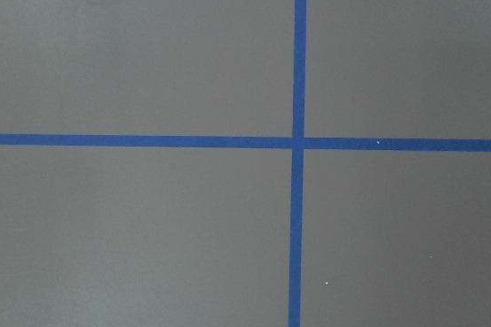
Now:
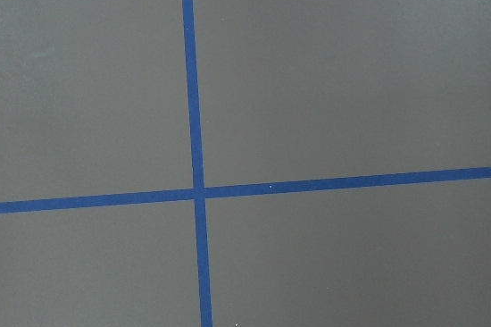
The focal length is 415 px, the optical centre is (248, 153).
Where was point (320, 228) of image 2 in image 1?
[430, 192]
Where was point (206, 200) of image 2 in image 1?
[305, 151]
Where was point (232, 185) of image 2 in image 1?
[335, 137]
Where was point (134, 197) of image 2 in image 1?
[229, 140]
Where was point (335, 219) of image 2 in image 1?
[447, 184]
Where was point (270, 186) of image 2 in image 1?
[376, 142]
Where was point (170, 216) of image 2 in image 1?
[266, 164]
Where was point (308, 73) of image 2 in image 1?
[434, 17]
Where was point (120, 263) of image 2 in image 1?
[211, 207]
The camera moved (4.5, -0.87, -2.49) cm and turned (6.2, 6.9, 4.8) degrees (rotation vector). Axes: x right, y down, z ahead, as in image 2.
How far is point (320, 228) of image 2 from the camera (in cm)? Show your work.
Same point in image 1: (430, 192)
Lens distortion: small
Without the rotation = (430, 192) rotated by (-6.2, -6.9, -4.8) degrees = (380, 222)
Disparity in x = 380 − 320 = 60 px
Pixels from centre = 380 − 248 = 132 px
Depth = (focal length × move right − pixels from centre × move ahead) ÷ disparity = (415 × 4.5 − 132 × (-2.49)) ÷ 60 = (1867.5 − (-328.68)) ÷ 60 = 2196.18 ÷ 60 = 36.6 cm
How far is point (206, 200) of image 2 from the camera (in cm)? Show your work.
Same point in image 1: (305, 151)
Lens distortion: small
Without the rotation = (305, 151) rotated by (-6.2, -6.9, -4.8) degrees = (256, 193)
Disparity in x = 256 − 206 = 50 px
Pixels from centre = 256 − 248 = 8 px
Depth = (focal length × move right − pixels from centre × move ahead) ÷ disparity = (415 × 4.5 − 8 × (-2.49)) ÷ 50 = (1867.5 − (-19.92)) ÷ 50 = 1887.42 ÷ 50 = 37.7 cm
